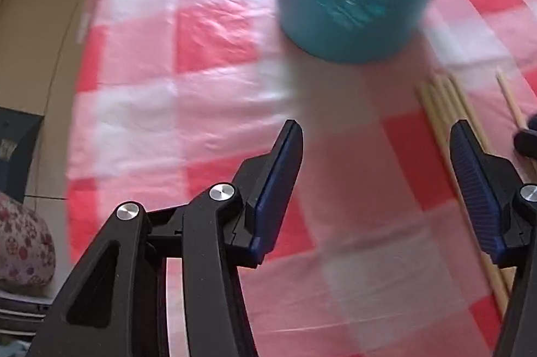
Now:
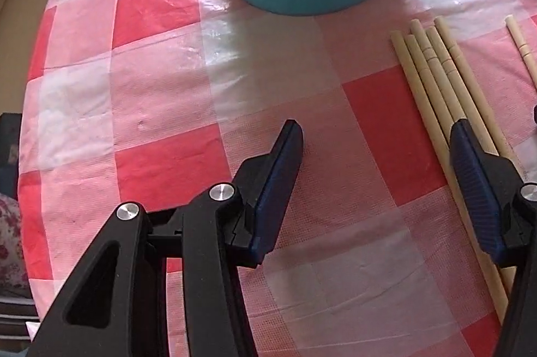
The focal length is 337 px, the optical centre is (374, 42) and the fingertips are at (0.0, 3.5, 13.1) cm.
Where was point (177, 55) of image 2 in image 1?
[240, 87]
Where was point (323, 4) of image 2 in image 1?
[363, 55]
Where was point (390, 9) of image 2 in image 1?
[416, 64]
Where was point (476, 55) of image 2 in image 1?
[480, 102]
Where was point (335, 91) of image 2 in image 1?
[374, 126]
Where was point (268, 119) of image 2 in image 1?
[318, 146]
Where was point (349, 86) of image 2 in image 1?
[385, 124]
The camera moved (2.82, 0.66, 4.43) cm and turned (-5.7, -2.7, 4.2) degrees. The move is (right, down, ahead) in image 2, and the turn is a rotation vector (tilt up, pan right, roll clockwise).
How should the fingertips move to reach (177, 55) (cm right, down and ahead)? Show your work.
Same point in image 1: (240, 87)
Lens distortion: too large to triangulate
Depth ≈ 14.3 cm
Right of the camera ≈ -9.5 cm
Down from the camera ≈ 0.6 cm
Offset = (right, down, depth) - fingertips = (-9.5, 0.6, 14.3) - (0.0, 3.5, 13.1) = (-9.5, -2.9, 1.2) cm
Between the fingers? no
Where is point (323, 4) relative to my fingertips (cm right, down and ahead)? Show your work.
Same point in image 1: (363, 55)
Lens distortion: small
With the camera's turn undone = (363, 55) rotated by (5.7, 2.7, -4.2) degrees = (379, 22)
Disparity in x = 379 - 323 = 56 px
Pixels from centre = 379 - 374 = 5 px
Depth = (focal length * move right - pixels from centre * move ahead) / disparity = (337 * 2.82 - 5 * 4.43) / 56 = (950.34 - 22.15) / 56 = 928.19 / 56 = 16.6 cm
Right of the camera = (x - centre x) * depth / focal length = (323 - 374) * 16.6 / 337 = -2.5 cm
Down from the camera = (y - centre y) * depth / focal length = (4 - 42) * 16.6 / 337 = -1.9 cm
Offset = (right, down, depth) - fingertips = (-2.5, -1.9, 16.6) - (0.0, 3.5, 13.1) = (-2.5, -5.4, 3.5) cm
Between the fingers? no
